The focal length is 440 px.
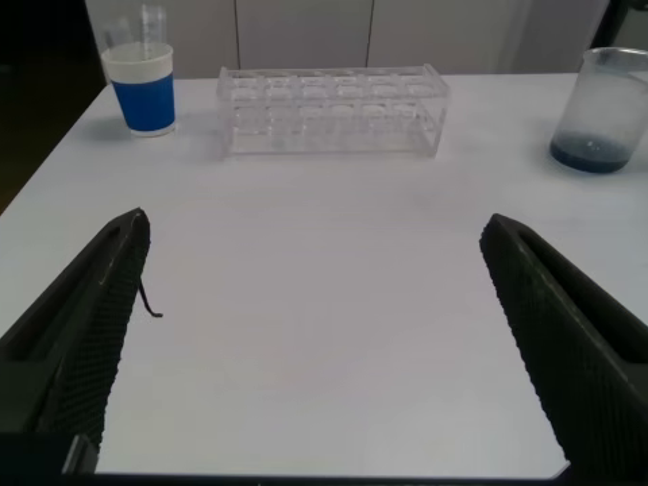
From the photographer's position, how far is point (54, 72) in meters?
2.61

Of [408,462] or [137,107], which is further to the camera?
[137,107]

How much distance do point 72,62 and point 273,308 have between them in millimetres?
3182

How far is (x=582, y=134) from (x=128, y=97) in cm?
48.1

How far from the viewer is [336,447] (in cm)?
24.7

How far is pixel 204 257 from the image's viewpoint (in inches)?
13.94

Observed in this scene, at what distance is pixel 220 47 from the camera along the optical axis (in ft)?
4.18

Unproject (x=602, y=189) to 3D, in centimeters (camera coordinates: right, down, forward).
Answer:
(27.2, -5.2, 46.0)

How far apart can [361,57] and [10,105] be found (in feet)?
6.79

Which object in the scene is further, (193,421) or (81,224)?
(81,224)

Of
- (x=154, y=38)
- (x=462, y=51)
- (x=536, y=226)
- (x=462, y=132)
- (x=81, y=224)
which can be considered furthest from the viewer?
(x=462, y=51)

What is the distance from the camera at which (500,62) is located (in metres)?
1.15

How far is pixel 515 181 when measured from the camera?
0.46m

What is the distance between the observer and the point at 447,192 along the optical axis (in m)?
0.44

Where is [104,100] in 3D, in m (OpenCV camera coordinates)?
(-0.307, -0.200, 0.577)

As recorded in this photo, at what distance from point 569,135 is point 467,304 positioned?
0.840 ft

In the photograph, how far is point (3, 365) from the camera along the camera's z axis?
0.07 meters

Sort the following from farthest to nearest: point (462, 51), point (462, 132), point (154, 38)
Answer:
point (462, 51) → point (462, 132) → point (154, 38)

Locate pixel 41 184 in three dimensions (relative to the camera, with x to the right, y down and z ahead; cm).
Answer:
(-29.2, -6.1, 41.8)

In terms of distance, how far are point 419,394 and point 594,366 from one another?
206mm

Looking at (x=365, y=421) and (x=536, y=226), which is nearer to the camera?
(x=365, y=421)

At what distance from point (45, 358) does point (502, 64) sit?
1279mm

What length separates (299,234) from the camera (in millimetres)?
382
